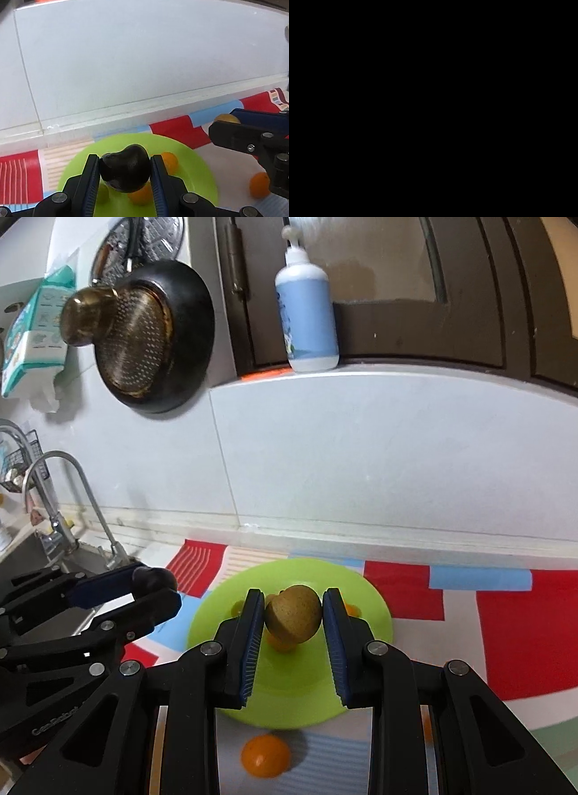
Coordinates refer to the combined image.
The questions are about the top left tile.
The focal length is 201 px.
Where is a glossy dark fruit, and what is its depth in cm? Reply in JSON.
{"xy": [125, 170], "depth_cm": 10.6}
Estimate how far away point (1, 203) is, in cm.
23.3
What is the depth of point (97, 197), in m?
0.243
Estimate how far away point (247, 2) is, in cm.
35.5
